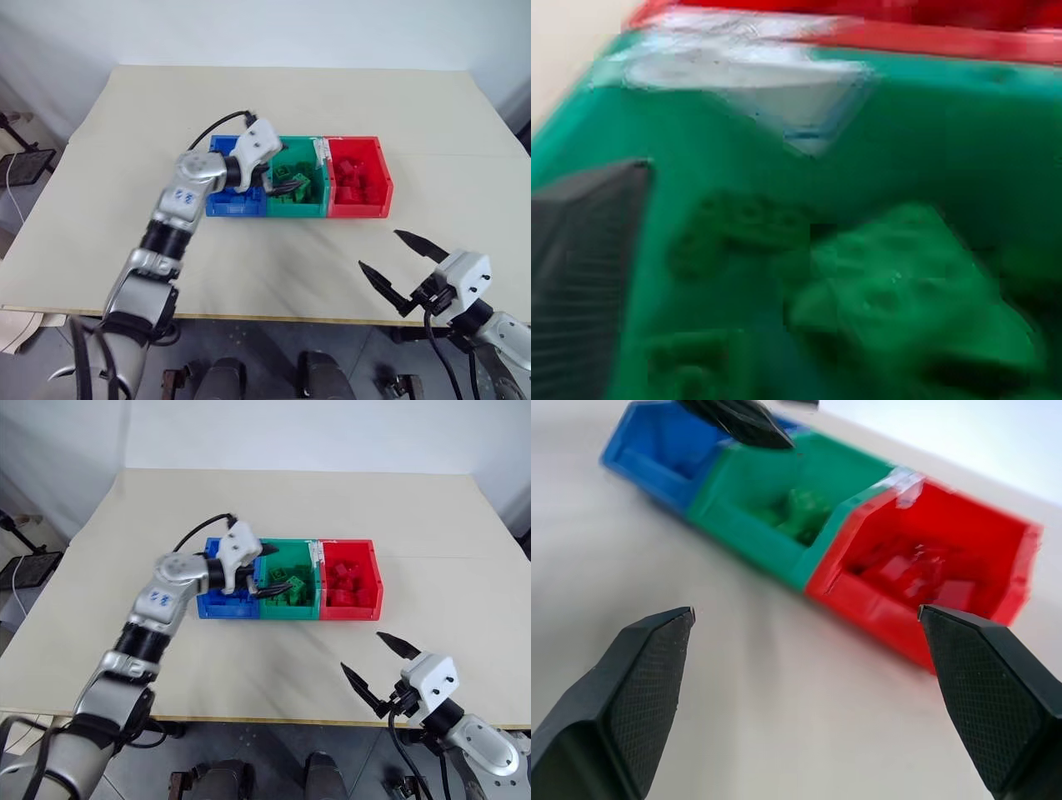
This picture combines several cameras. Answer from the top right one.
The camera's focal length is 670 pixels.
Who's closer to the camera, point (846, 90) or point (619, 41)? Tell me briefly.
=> Point (846, 90).
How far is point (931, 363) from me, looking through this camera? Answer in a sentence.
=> The depth is 169 mm.
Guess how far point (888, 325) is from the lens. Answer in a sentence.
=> Point (888, 325) sits about 169 mm away.
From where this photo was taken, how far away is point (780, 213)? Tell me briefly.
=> Depth: 219 mm.
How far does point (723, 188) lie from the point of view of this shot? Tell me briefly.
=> Somewhere near 226 mm.
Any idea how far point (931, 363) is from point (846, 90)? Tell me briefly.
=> Looks like 74 mm.
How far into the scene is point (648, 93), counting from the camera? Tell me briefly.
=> 204 mm or so.
